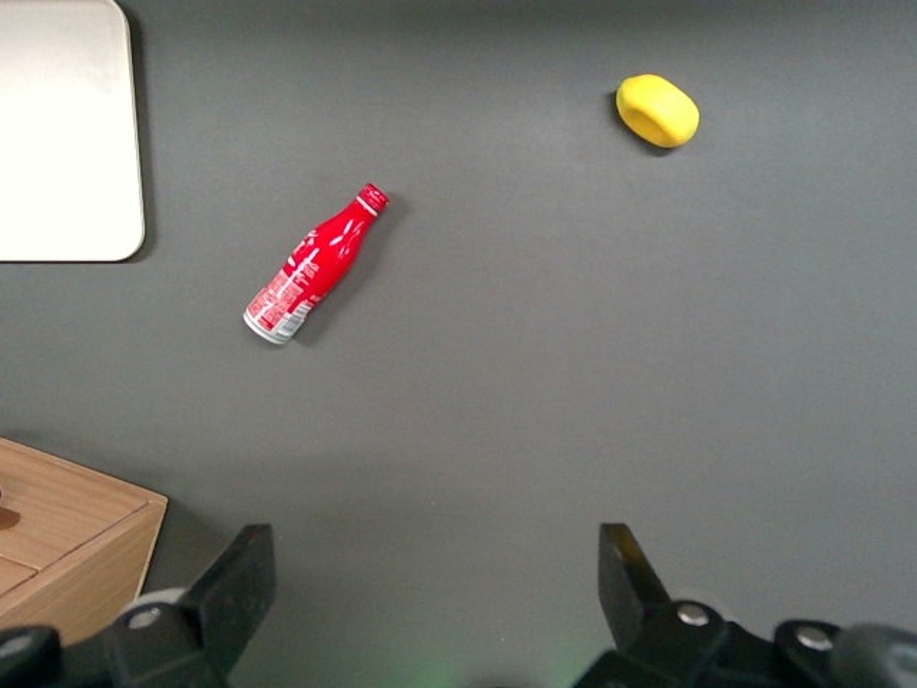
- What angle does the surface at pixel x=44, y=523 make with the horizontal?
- Roughly 88°
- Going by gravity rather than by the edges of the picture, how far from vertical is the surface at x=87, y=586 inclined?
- Roughly 3°
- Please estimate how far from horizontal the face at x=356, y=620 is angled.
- Roughly 0°
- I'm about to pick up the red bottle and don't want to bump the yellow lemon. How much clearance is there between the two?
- Roughly 24.3 cm
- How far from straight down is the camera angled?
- Roughly 7°
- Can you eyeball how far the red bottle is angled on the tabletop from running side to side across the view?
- Roughly 48°
